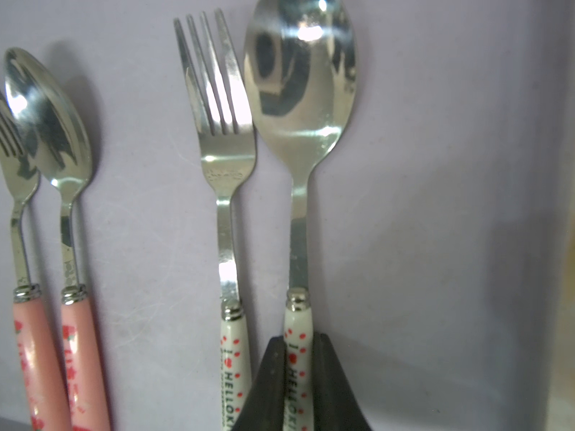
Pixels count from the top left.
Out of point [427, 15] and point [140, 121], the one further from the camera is point [140, 121].
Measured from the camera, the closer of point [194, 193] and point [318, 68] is point [318, 68].
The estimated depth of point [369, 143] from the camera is 8 centimeters.
